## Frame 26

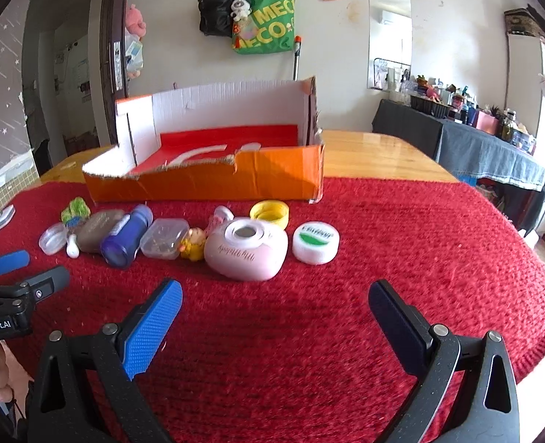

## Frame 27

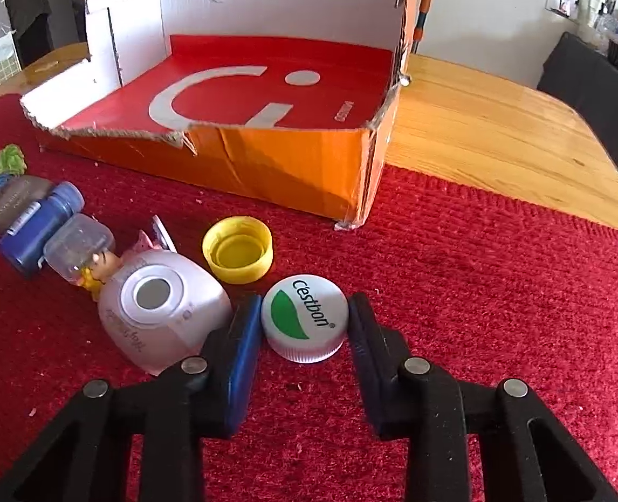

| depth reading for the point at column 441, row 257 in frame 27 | 15.3 centimetres |
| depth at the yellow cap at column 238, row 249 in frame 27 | 14.8 centimetres |
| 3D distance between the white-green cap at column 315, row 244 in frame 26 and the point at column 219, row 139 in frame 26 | 30.4 centimetres |
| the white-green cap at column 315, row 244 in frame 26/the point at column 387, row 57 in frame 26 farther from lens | the point at column 387, row 57 in frame 26 |
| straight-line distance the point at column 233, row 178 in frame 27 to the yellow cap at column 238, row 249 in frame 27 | 3.6 centimetres |
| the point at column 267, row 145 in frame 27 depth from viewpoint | 12.5 centimetres |
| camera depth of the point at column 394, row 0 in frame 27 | 22.3 centimetres |
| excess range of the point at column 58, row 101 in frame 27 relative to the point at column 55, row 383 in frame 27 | 10.8 centimetres |
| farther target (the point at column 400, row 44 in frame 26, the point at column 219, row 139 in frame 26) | the point at column 400, row 44 in frame 26 |
